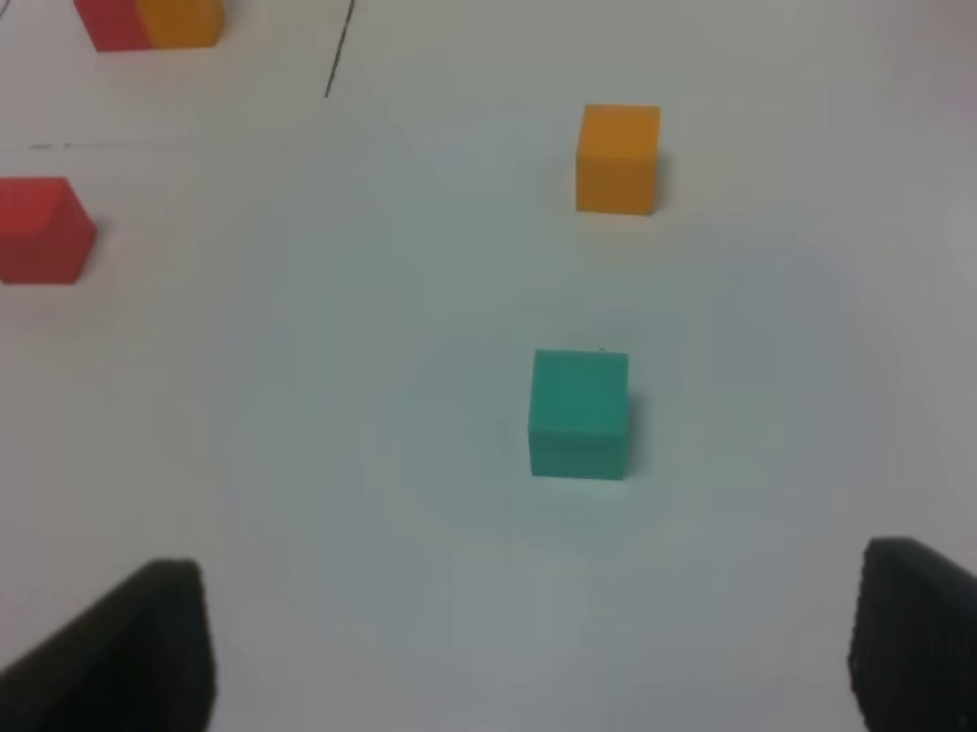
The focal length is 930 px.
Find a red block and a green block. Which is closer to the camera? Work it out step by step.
Red block: pixel (45, 229), depth ~ 48.0 cm
Green block: pixel (579, 414), depth ~ 38.7 cm
Depths: 38.7 < 48.0
Answer: green block
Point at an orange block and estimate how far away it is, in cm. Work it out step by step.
Location: (619, 157)
Edge pixels: (614, 212), (620, 104)
Span in pixels = sqrt((620 - 614)**2 + (212 - 104)**2) = 108 px
Real span ~ 5.6 cm
Depth = focal length * real span / span in pixels = 930 * 5.6 / 108 = 48.2 cm
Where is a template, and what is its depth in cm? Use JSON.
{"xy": [147, 23], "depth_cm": 61.0}
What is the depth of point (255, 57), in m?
0.615
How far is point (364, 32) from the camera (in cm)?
62.4
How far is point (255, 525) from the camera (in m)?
0.409
